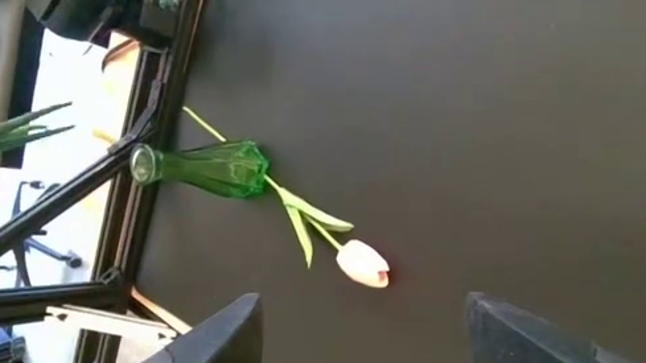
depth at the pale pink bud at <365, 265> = 15.2 in.
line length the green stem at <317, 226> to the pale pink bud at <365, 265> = 2.7 in.
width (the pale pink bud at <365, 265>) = 1.3 in.
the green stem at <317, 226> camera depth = 16.7 in.
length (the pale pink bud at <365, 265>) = 2.1 in.
